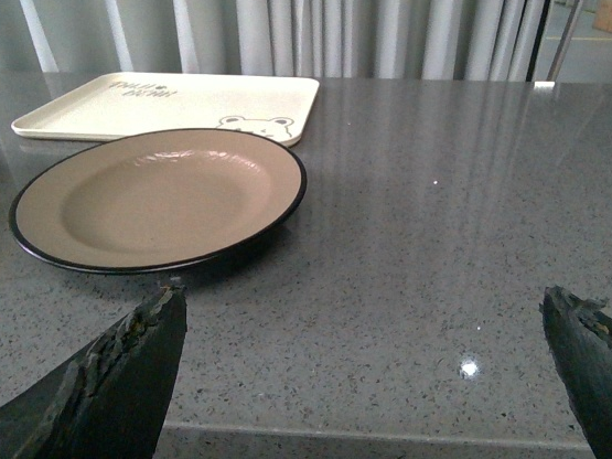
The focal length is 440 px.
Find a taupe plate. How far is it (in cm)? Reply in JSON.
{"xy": [160, 200], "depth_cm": 38.9}
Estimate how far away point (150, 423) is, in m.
0.086
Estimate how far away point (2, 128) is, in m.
0.597
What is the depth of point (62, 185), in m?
0.362
